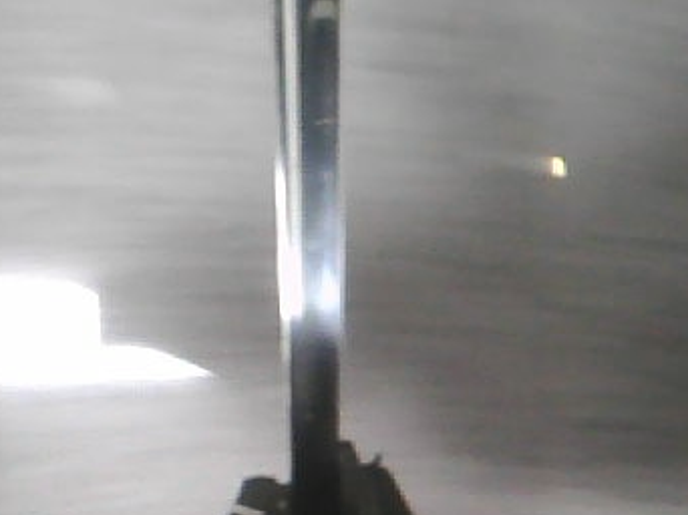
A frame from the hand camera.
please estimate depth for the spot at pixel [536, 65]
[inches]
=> 6.2
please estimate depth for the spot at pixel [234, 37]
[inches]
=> 6.2
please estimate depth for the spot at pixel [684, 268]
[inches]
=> 6.4
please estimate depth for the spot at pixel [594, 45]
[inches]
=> 6.2
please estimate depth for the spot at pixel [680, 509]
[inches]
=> 6.7
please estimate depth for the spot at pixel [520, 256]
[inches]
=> 6.4
